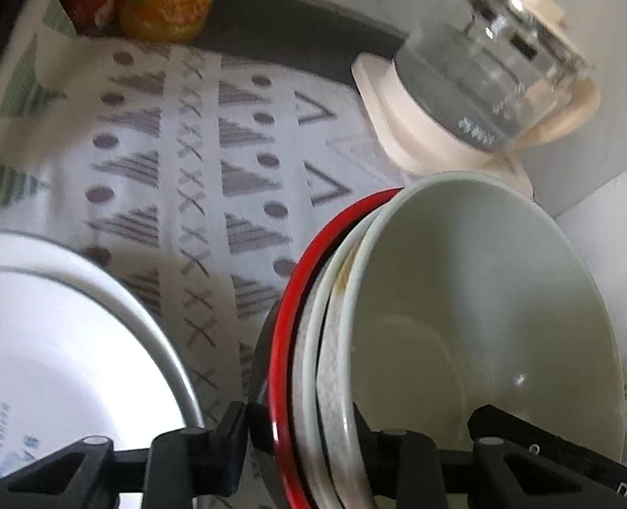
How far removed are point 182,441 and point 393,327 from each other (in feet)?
0.414

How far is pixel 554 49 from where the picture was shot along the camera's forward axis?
0.306m

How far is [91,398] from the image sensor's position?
0.619 ft

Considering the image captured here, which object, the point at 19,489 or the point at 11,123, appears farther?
the point at 11,123

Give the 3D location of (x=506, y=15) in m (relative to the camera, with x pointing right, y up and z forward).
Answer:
(0.159, 0.201, 0.303)

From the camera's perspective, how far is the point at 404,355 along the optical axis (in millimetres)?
197

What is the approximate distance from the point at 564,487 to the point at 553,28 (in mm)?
348

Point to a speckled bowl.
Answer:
(330,338)

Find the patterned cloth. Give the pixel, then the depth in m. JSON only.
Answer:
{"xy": [193, 148], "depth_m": 0.310}

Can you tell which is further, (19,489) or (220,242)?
(220,242)

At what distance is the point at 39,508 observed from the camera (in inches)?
2.19

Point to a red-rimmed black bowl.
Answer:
(286, 350)

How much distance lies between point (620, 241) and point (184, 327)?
1.046 m

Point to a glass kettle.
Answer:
(497, 83)

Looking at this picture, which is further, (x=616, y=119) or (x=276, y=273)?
(x=616, y=119)

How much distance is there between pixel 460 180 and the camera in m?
0.167

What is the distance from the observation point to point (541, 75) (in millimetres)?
329

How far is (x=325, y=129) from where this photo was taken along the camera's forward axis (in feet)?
1.265

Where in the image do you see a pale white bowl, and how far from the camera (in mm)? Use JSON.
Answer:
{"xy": [472, 314], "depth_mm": 202}

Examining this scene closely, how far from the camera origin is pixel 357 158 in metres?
0.388

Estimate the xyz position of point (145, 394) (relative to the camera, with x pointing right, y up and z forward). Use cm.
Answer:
(-8.0, -6.5, 19.2)

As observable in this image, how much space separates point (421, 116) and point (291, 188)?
15.2cm
